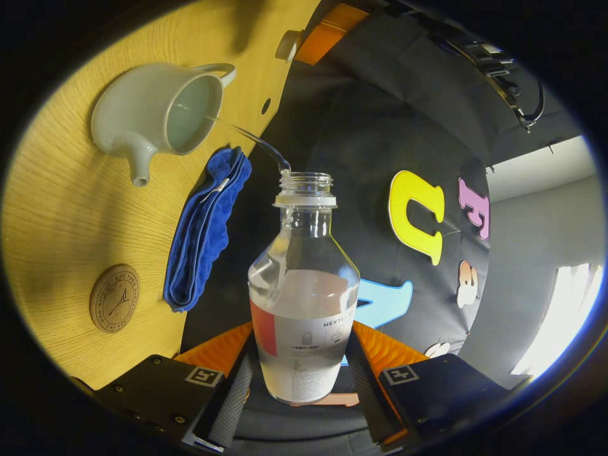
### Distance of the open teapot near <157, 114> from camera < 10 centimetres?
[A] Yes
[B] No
[A]

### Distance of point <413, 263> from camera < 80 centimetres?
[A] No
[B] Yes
[B]

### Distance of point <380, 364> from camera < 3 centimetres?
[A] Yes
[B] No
[B]

